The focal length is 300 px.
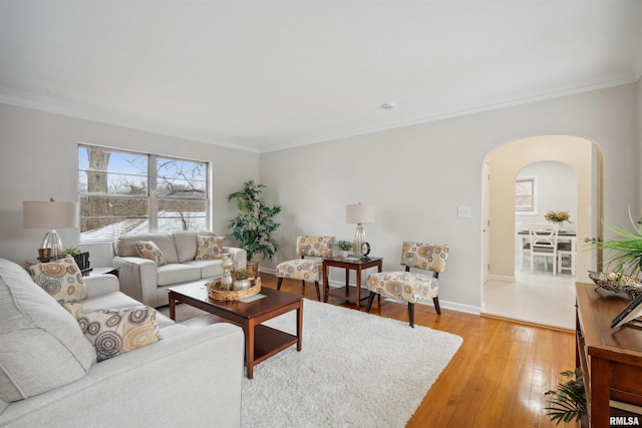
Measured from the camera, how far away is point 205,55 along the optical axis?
245 cm

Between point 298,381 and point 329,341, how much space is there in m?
0.67

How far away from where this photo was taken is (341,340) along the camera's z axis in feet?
8.95

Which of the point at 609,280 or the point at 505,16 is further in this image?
the point at 505,16

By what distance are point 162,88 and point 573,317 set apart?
5.10 meters

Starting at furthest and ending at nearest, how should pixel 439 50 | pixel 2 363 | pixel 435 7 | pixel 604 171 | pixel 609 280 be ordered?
pixel 604 171 → pixel 439 50 → pixel 435 7 → pixel 609 280 → pixel 2 363

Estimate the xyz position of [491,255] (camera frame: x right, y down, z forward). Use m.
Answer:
(3.02, 0.73, 5.32)

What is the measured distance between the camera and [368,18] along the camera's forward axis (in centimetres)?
196

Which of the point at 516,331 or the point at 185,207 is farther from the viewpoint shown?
the point at 185,207

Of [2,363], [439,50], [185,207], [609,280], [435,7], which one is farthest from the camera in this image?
[185,207]

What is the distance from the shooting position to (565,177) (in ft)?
22.3

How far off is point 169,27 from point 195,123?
2.41 metres

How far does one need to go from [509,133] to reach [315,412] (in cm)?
333

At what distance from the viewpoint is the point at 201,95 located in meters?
3.30

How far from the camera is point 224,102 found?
3521 mm

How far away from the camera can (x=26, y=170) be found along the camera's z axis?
3.35 metres

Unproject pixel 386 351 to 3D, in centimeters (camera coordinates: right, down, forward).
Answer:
(55, 116, 253)

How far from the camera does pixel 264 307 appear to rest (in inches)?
89.0

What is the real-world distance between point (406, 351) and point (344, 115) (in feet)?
9.45

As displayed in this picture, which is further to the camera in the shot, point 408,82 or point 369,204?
point 369,204

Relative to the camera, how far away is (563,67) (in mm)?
2602

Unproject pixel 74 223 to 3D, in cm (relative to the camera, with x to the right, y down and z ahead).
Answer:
(-252, 9, 307)

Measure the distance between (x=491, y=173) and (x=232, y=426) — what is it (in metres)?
5.42
